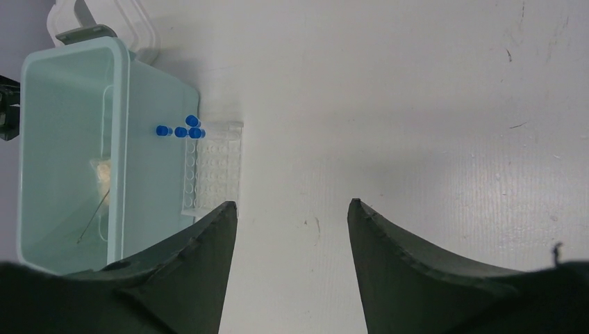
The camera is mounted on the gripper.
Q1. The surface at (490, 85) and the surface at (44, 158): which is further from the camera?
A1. The surface at (44, 158)

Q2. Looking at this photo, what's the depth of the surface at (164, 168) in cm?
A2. 38 cm

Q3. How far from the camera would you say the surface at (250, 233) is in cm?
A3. 41 cm

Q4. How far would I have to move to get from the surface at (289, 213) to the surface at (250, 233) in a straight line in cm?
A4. 7 cm

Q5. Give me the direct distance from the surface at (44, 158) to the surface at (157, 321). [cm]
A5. 49 cm

